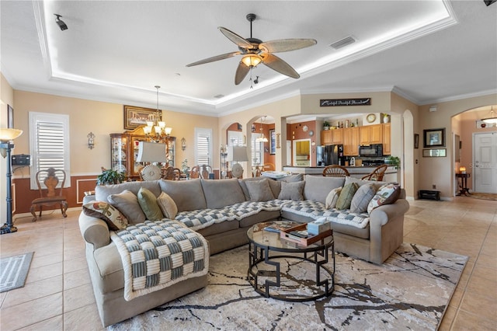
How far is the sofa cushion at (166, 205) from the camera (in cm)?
295.7
